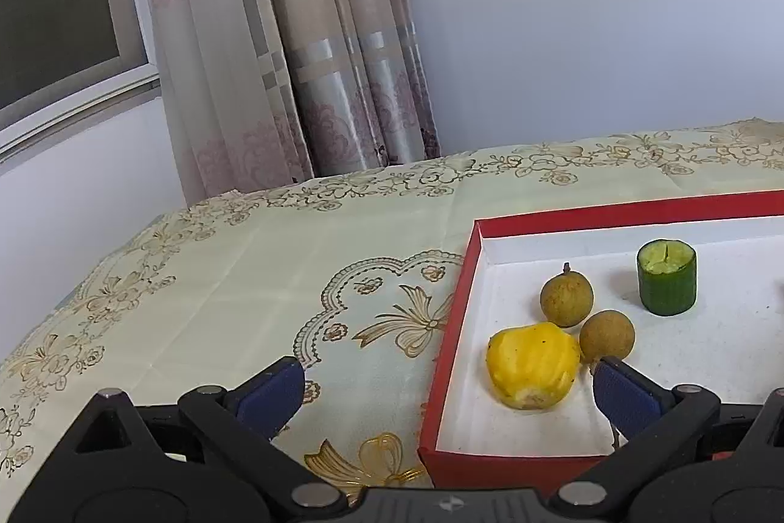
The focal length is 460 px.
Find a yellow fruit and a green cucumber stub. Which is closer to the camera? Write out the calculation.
Yellow fruit: at (533, 361), depth ≈ 19.8 cm
Green cucumber stub: at (665, 262), depth ≈ 22.2 cm
Comparison: 19.8 < 22.2
Closer to the camera: yellow fruit
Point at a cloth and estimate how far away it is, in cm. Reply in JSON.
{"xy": [337, 273], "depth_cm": 35.3}
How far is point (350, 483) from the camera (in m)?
0.183
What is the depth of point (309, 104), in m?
0.824
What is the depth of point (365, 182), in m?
0.533
